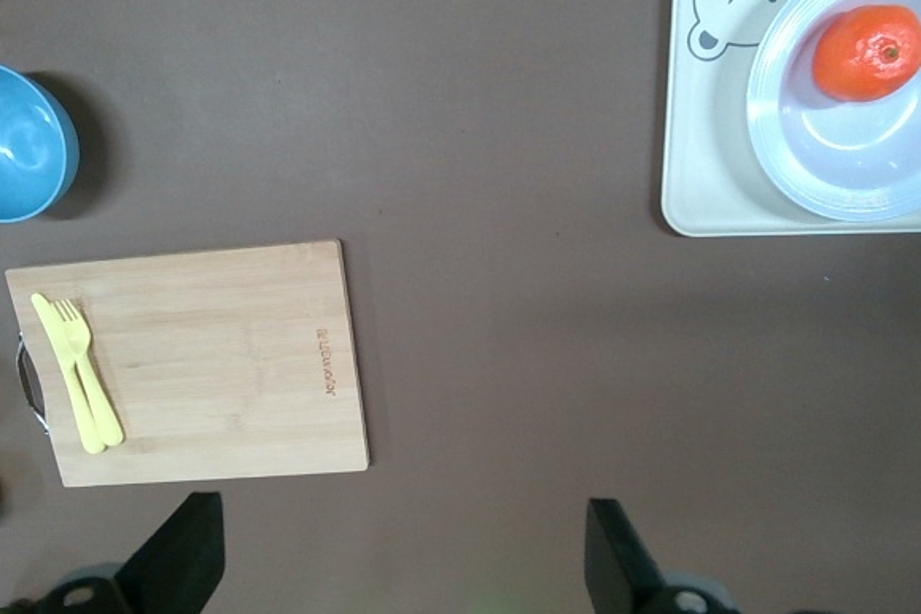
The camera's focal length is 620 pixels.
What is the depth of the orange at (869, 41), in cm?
47.8
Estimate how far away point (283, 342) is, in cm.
60.2
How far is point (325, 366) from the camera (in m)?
0.607
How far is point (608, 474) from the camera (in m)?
0.640
